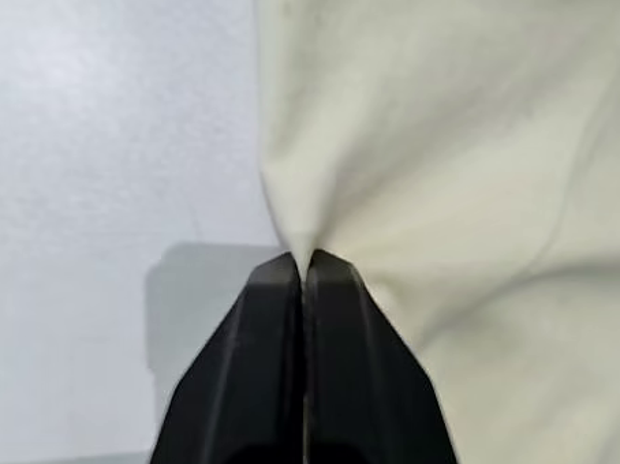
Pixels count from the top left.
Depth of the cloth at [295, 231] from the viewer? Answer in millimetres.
93 millimetres
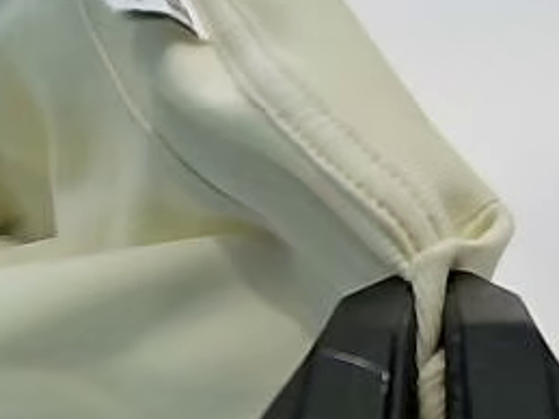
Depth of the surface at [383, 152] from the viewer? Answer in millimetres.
99 millimetres
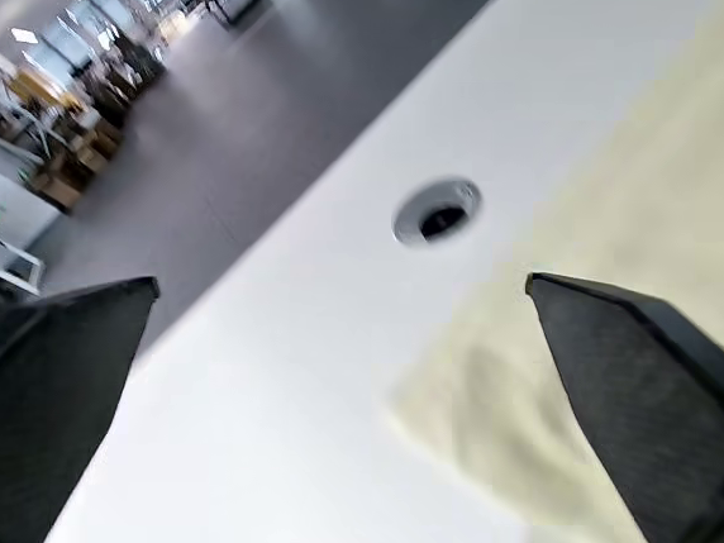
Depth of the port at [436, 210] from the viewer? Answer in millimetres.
309 millimetres
